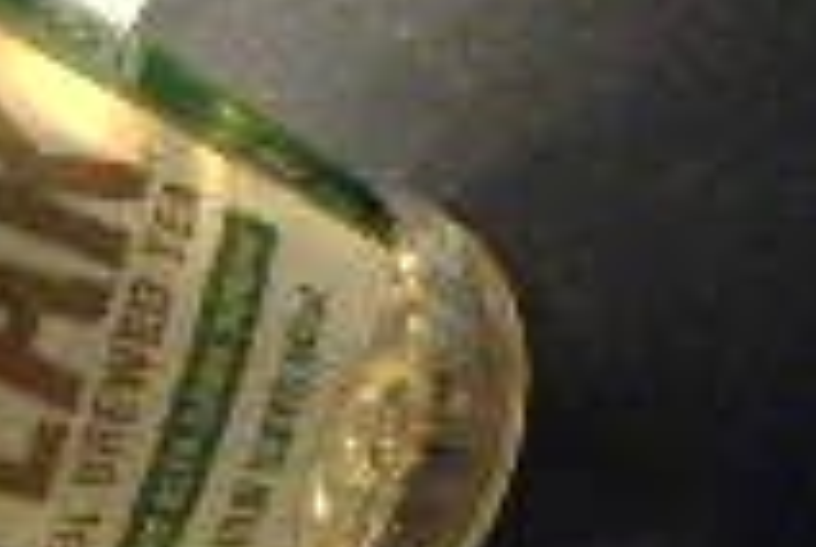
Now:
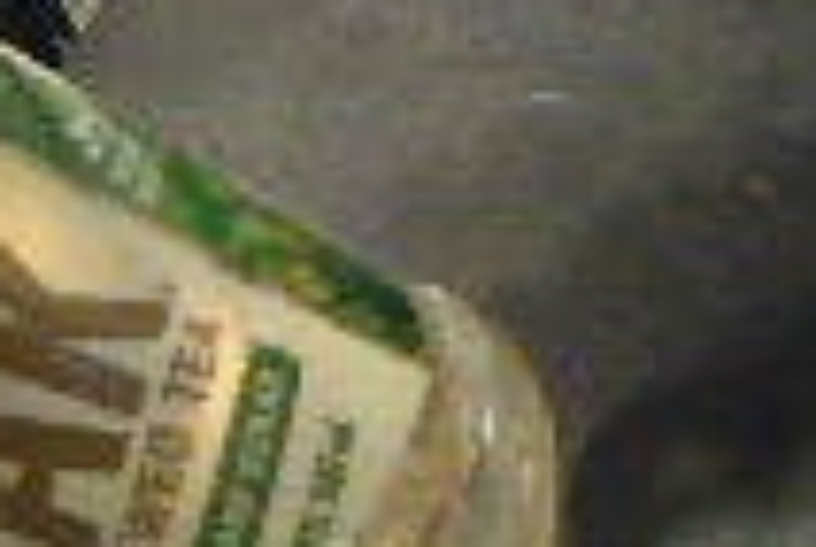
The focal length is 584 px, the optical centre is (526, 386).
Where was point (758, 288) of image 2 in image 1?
[553, 42]
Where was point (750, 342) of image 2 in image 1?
[540, 105]
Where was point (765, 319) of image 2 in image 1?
[561, 70]
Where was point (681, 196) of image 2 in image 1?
out of view
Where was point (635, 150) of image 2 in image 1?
out of view
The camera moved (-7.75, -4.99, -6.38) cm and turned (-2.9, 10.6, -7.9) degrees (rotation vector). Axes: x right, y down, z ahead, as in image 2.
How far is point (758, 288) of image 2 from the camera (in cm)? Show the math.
Match in image 1: (553, 42)
Lens distortion: too large to triangulate
Depth ~ 17.6 cm
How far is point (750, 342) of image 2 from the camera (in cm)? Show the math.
Match in image 1: (540, 105)
Lens distortion: too large to triangulate
Depth ~ 17.2 cm
